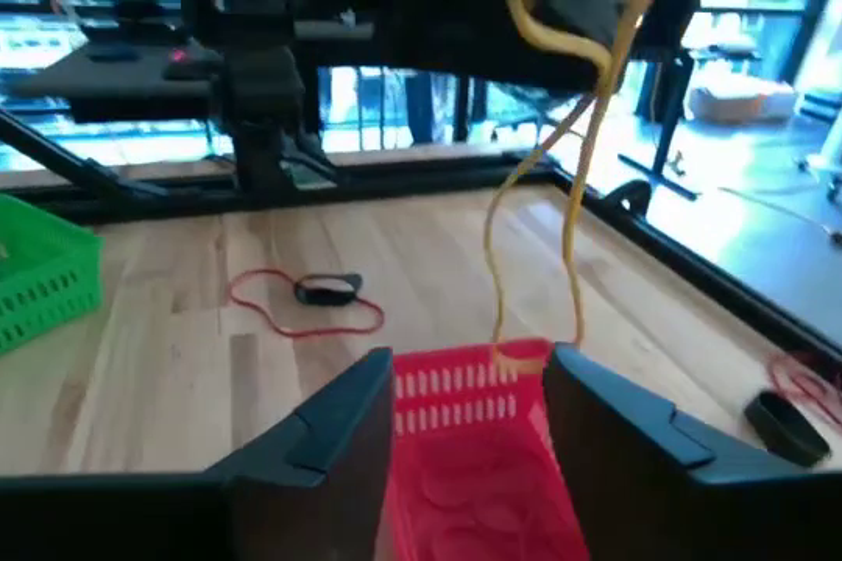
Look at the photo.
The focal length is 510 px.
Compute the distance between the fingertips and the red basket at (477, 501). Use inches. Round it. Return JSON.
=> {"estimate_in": 7}
